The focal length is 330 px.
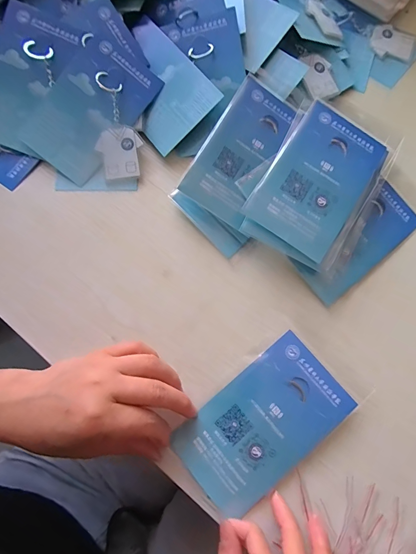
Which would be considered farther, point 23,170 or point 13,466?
point 13,466

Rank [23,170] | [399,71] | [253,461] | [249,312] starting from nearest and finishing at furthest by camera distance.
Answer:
[253,461] < [249,312] < [23,170] < [399,71]

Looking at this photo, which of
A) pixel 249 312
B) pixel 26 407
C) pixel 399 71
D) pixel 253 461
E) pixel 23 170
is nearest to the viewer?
pixel 26 407

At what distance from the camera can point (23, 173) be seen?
13.11 inches

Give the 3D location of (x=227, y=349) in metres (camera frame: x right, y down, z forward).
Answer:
(0.017, 0.063, 0.286)

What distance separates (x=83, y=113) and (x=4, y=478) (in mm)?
428

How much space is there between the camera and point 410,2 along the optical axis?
0.422m

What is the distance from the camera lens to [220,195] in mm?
312

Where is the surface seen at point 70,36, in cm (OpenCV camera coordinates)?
(-13.9, -24.2, 33.9)

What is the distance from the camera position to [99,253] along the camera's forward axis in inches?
12.36

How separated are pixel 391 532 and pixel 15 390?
0.996ft

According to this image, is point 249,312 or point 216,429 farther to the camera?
point 249,312

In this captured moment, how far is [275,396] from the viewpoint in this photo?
0.883ft

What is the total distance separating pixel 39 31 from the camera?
0.333 meters

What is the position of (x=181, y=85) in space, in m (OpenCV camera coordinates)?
(-0.027, -0.192, 0.337)

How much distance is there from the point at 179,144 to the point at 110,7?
0.160 meters

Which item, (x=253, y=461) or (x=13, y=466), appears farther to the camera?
(x=13, y=466)

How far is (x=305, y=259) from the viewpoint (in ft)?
0.964

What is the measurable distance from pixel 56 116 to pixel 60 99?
17mm

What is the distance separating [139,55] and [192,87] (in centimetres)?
6.9

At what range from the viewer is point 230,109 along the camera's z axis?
0.320m

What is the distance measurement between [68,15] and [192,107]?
0.164 m

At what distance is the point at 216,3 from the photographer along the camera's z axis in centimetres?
34.3
